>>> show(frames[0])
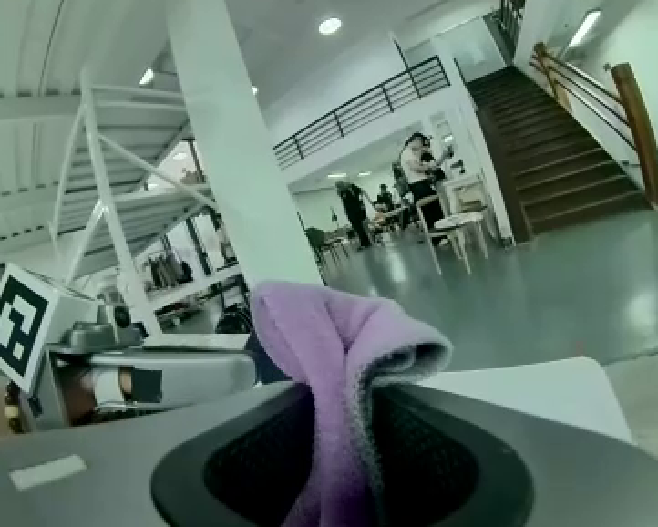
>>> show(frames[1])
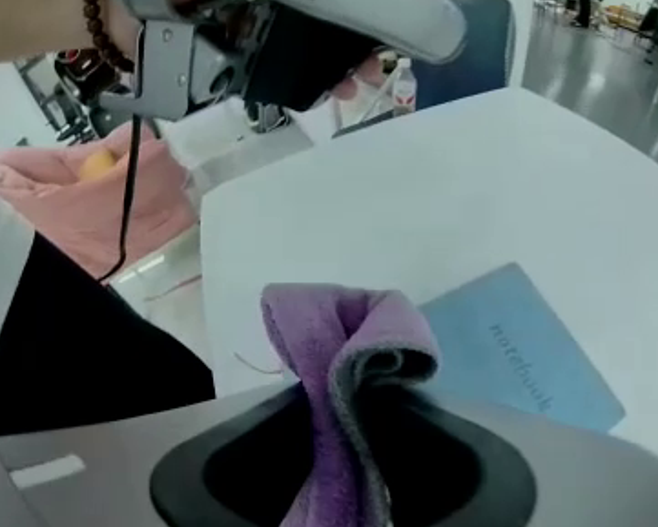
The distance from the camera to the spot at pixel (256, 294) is 0.3 m.
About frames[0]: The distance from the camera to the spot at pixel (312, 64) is 6.1 m.
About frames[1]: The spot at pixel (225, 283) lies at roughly 0.3 m from the camera.
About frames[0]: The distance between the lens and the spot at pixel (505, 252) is 2.2 m.
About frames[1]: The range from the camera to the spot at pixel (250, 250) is 0.3 m.
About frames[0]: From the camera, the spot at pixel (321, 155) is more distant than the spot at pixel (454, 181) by 3.7 m.
